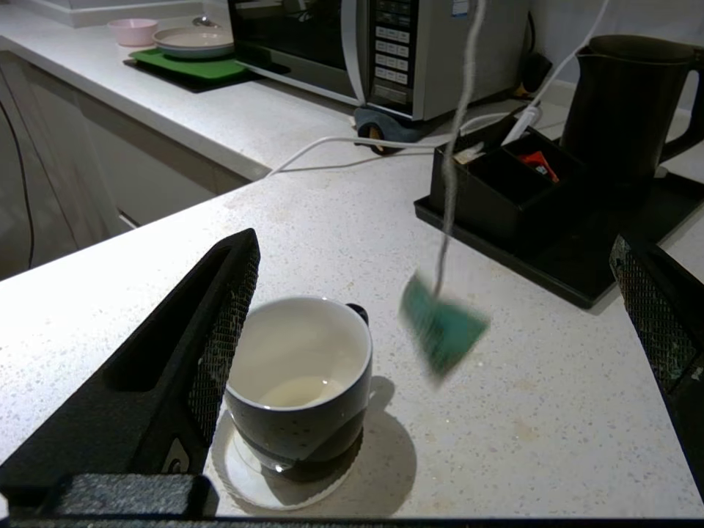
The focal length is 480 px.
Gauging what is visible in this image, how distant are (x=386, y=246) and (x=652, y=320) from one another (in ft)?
1.368

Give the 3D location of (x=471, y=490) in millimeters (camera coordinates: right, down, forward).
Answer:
(79, 150, 299)

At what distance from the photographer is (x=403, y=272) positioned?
47.8 centimetres

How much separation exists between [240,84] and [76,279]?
2.143 ft

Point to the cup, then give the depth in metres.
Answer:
(299, 389), 0.298 metres

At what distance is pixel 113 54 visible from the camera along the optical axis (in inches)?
47.65

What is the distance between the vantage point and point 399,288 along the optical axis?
0.459 metres

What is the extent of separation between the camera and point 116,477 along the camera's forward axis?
6.4 centimetres

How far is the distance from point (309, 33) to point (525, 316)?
25.17 inches

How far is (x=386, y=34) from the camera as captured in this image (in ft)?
2.174

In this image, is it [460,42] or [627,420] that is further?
[460,42]

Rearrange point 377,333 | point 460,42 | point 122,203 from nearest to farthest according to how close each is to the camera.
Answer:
point 377,333 < point 460,42 < point 122,203

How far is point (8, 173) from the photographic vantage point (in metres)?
1.492

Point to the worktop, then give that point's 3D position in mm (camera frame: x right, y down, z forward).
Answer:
(529, 433), at (131, 125, 331)

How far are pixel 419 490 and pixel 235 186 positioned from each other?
2.032 ft

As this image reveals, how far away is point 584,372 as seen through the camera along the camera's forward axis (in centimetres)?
37.4

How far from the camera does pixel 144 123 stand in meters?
0.951

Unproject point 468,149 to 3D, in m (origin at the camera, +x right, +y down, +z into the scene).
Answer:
(0.131, -0.128, 0.512)
